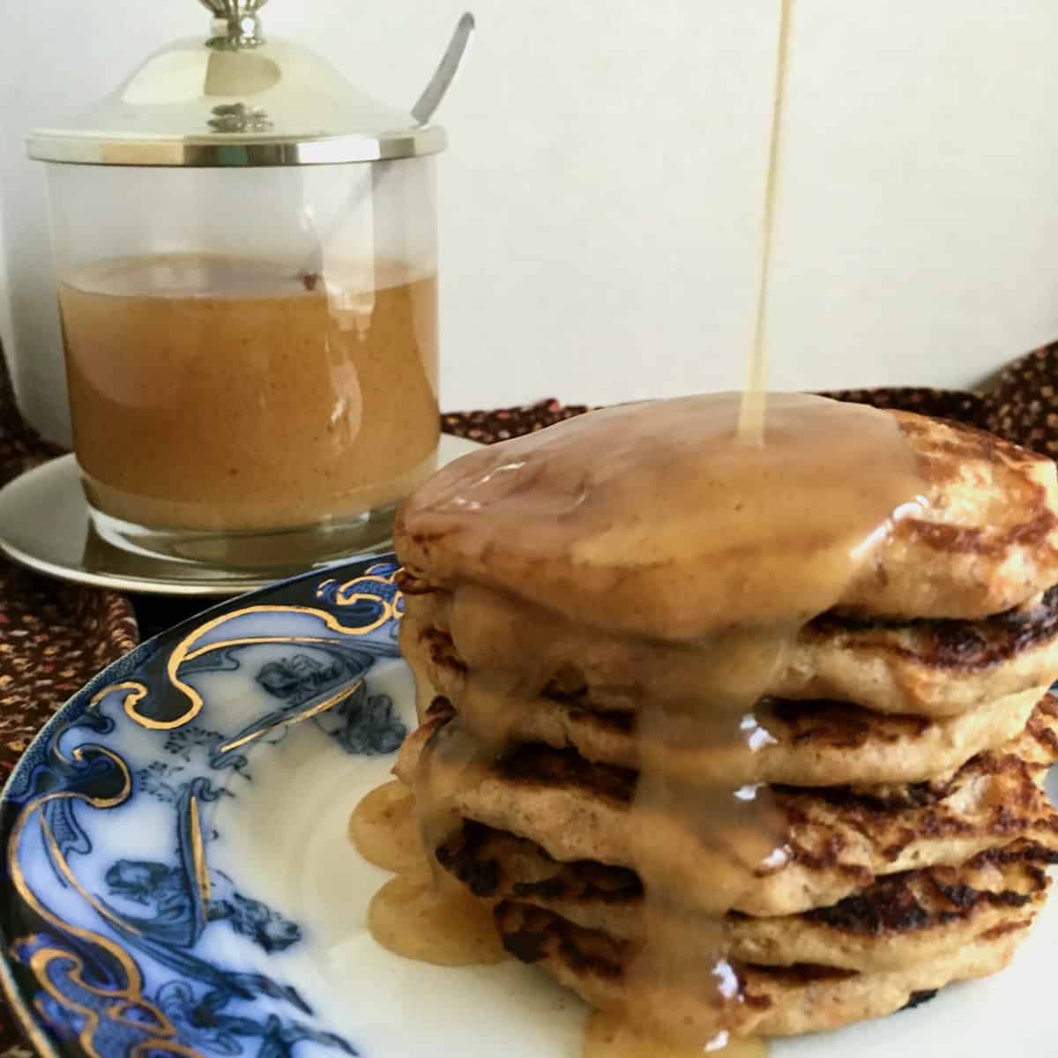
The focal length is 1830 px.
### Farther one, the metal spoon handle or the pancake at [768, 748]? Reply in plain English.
The metal spoon handle is more distant.

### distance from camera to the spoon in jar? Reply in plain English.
0.419 m.

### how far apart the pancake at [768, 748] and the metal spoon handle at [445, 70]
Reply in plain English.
My estimate is 0.210 m.

